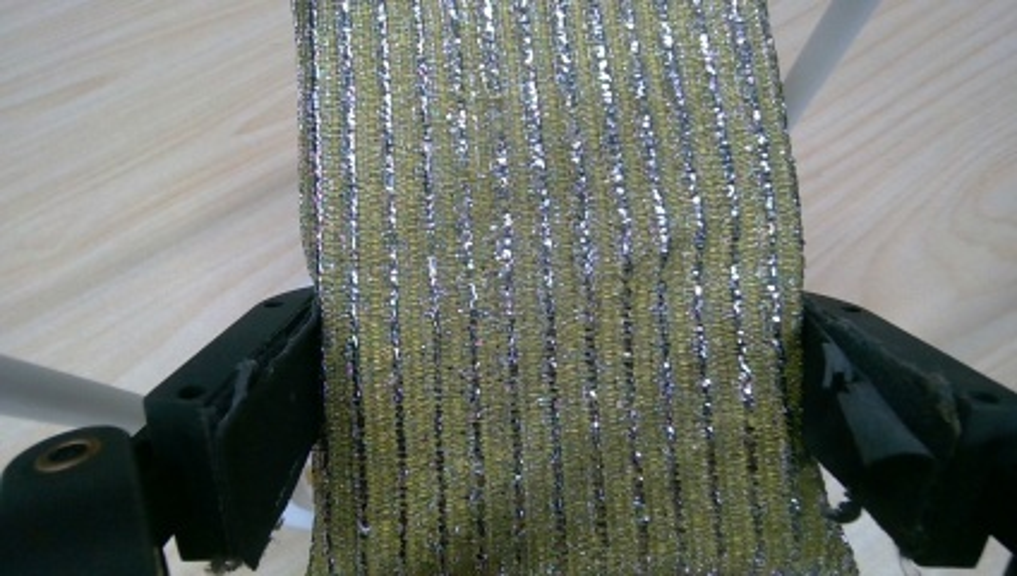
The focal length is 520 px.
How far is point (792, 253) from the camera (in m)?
0.08
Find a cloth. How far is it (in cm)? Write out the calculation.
Location: (552, 226)
Endpoints: (320, 293), (799, 280)
Apparent size = √((799 - 320)² + (293 - 280)²) = 479 px
Physical size ≈ 7.5 cm
Distance = focal length · physical size / apparent size = 520 · 7.5 / 479 = 8.1 cm
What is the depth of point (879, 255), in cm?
17.3
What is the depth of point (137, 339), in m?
0.17
